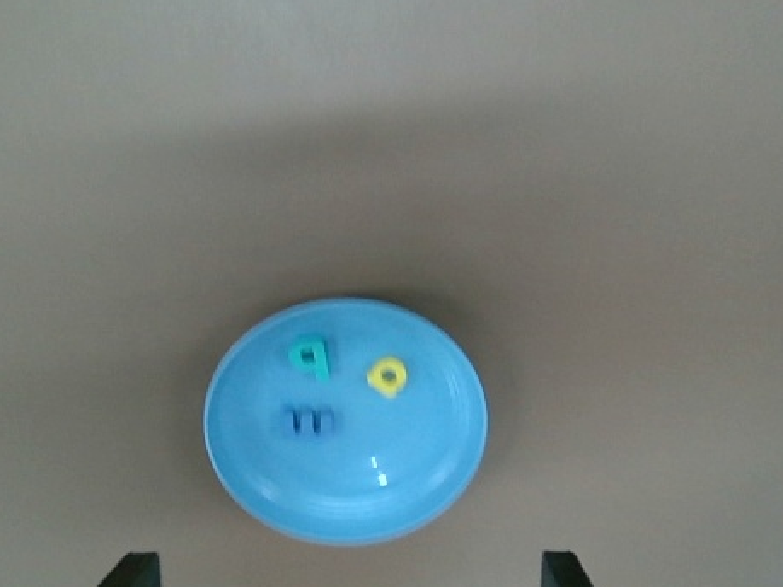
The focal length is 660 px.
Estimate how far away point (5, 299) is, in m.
0.434
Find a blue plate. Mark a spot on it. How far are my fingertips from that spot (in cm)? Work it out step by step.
Where the fingertips would meet: at (352, 568), depth ≈ 16.4 cm
Blue plate: at (345, 413), depth ≈ 48.2 cm
Forward = object depth - fingertip depth = 48.2 - 16.4 = 31.8 cm
Right of the fingertips ≈ -2.5 cm
Down from the fingertips ≈ 0.8 cm
Straight-line distance = √(forward² + right² + down²) = √(31.8² + (-2.5)² + 0.8²) = 31.9 cm
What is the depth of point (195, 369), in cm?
46.4
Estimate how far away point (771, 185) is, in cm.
44.3
